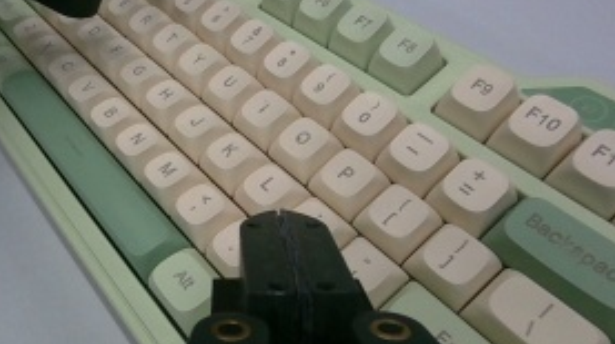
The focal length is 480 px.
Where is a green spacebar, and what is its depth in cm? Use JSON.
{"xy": [147, 238], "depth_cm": 14.6}
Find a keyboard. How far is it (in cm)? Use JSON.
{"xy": [249, 94], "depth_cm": 16.8}
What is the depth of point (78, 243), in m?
0.158
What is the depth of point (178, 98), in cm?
17.3
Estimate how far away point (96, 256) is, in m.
0.152
